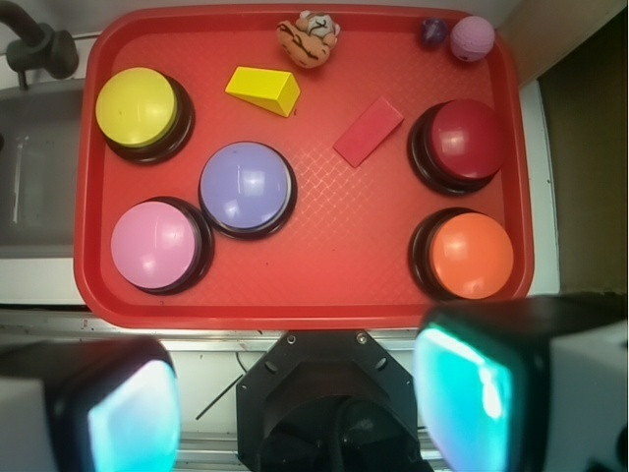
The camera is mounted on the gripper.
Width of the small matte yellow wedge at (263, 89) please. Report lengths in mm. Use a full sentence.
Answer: The span of the small matte yellow wedge at (263, 89) from edge to edge is 33 mm.
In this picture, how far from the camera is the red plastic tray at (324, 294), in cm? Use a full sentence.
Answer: Measured from the camera, the red plastic tray at (324, 294) is 28.8 cm away.
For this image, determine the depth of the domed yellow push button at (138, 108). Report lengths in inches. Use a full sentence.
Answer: The domed yellow push button at (138, 108) sits 10.3 in from the camera.
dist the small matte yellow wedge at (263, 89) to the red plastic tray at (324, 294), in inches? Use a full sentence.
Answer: As the crow flies, the small matte yellow wedge at (263, 89) to the red plastic tray at (324, 294) is 7.4 in.
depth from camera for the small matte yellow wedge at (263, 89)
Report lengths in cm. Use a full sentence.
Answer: Measured from the camera, the small matte yellow wedge at (263, 89) is 28.1 cm away.
